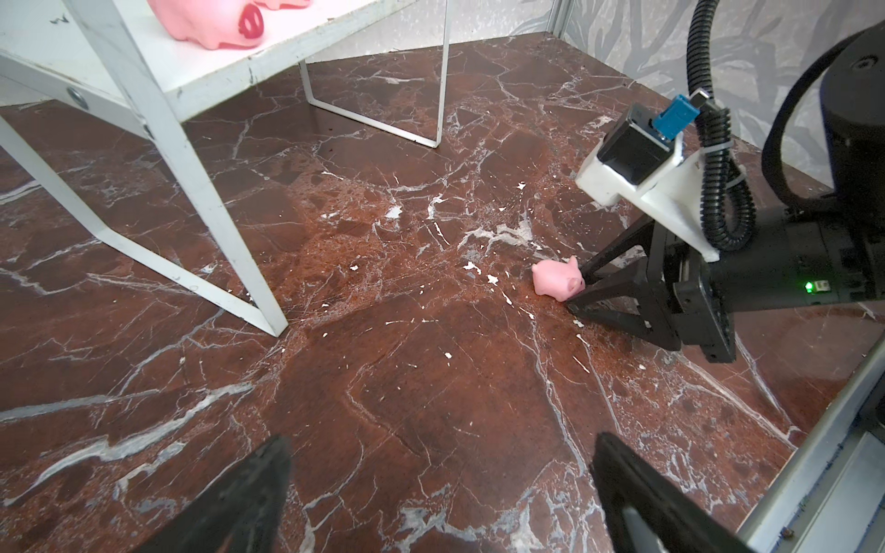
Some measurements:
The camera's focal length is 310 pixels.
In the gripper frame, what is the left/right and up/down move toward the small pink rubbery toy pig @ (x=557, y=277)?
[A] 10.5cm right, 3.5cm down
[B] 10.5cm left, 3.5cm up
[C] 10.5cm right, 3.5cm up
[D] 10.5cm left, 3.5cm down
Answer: [A] 10.5cm right, 3.5cm down
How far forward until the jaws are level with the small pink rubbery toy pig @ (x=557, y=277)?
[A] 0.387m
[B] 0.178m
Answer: [B] 0.178m
